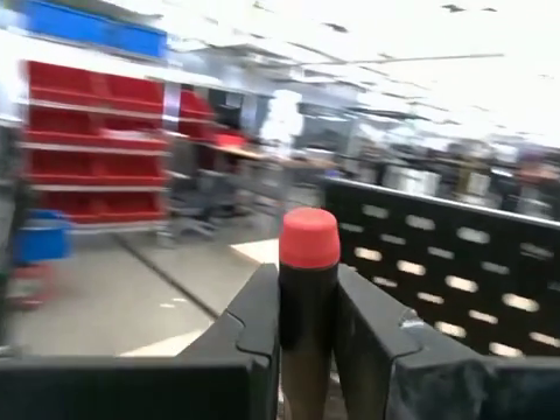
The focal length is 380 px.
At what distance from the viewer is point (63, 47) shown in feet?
9.480

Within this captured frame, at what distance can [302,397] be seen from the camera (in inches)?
3.72

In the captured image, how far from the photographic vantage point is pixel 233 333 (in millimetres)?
65

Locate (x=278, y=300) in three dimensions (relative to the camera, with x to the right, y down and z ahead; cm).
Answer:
(0.0, 1.9, 8.0)

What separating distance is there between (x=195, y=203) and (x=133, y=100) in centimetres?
124.5

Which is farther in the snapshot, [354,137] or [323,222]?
[354,137]

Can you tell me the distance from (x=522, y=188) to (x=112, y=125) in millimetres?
3905

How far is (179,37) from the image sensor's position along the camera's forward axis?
3972 millimetres

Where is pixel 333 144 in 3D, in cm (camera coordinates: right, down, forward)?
(62.9, -78.7, 451.9)

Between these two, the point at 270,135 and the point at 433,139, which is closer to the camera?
the point at 270,135

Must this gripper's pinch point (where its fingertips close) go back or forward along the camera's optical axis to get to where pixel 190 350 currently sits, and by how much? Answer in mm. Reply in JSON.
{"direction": "back", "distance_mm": 51}

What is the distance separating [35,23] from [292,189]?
8.431 ft

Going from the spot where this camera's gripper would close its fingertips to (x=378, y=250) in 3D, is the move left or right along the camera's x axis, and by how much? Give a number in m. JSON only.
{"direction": "right", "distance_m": 0.049}

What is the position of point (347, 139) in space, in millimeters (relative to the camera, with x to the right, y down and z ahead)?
(801, -847, 4547)

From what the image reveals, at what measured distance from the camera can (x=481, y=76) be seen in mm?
4006

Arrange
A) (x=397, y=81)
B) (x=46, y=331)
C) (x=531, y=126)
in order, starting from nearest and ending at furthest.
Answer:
(x=46, y=331) → (x=531, y=126) → (x=397, y=81)

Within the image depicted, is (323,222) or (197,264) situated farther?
(197,264)

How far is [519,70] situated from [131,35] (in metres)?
3.692

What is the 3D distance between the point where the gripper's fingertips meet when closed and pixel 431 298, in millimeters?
118

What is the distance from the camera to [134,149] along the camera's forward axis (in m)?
3.229

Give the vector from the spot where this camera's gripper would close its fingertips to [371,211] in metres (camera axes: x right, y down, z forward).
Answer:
(0.045, -0.018, 0.103)

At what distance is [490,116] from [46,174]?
434.3 centimetres

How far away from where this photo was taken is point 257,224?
440.8 centimetres

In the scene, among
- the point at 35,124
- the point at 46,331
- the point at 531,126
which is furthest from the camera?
the point at 531,126

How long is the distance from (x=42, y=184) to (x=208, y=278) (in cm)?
151.0

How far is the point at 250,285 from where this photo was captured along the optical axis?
8.7cm

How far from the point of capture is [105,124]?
309.9 centimetres
